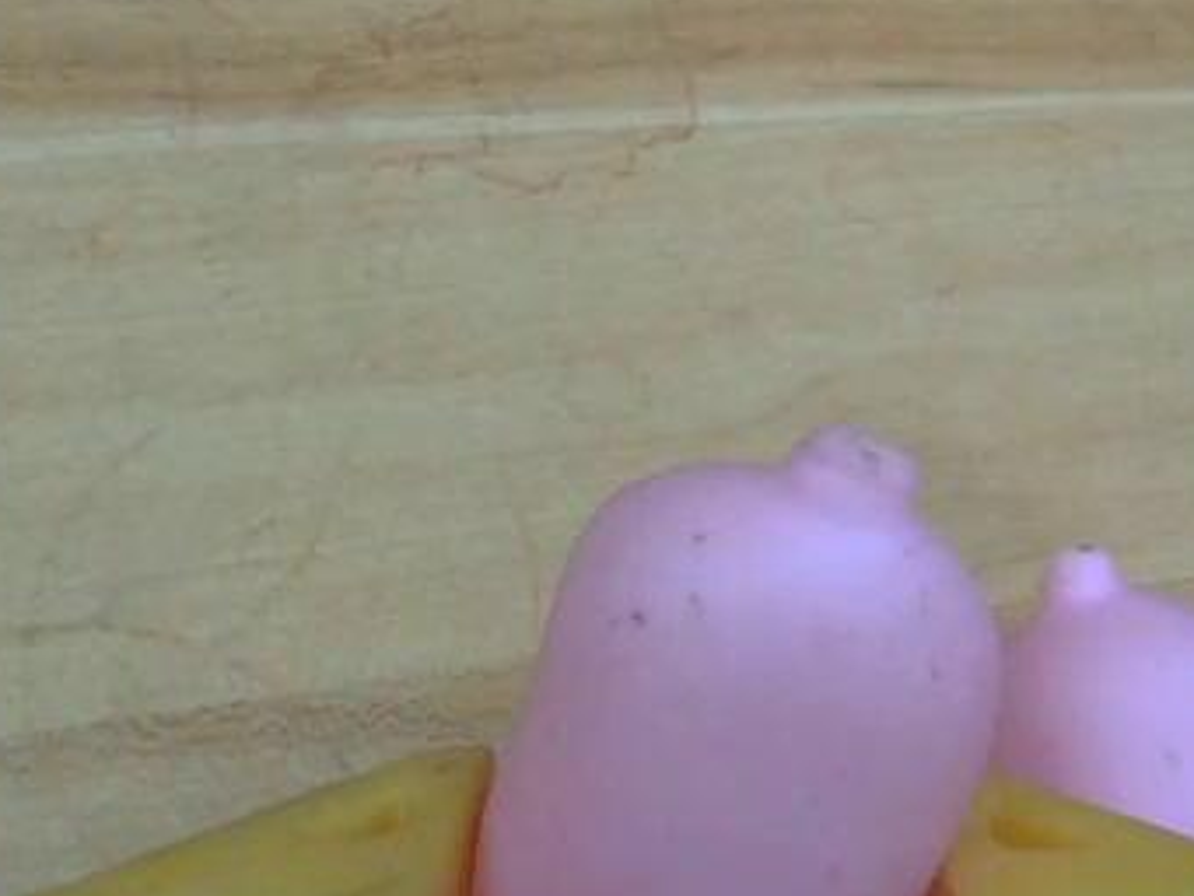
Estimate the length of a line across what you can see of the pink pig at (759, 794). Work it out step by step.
True span ≈ 2.6 cm
Edge pixels: (498, 767), (962, 816)
Apparent span = sqrt((962 - 498)^2 + (816 - 767)^2) = 467 px
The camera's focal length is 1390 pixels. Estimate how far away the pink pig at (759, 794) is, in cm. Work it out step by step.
Distance = focal length * true span / apparent span = 1390 * 2.6 / 467 = 7.7 cm
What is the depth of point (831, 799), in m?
0.07
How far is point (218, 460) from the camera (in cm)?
13.9
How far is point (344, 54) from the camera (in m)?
0.17
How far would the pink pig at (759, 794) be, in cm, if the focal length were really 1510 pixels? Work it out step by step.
Distance = focal length * true span / apparent span = 1510 * 2.6 / 467 = 8.4 cm
